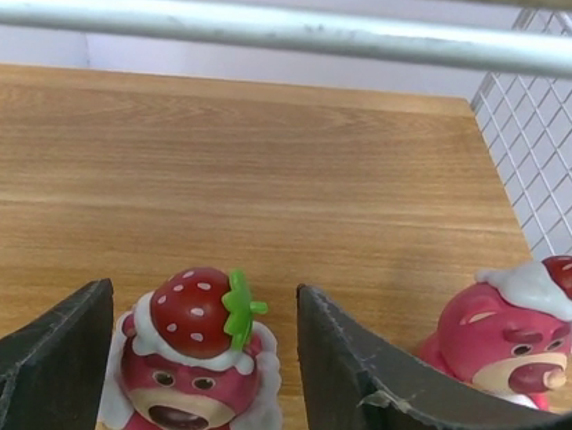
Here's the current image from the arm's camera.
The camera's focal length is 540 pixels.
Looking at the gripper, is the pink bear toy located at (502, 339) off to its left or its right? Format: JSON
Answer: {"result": "right"}
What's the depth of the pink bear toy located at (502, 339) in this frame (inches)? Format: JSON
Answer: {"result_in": 5.6}
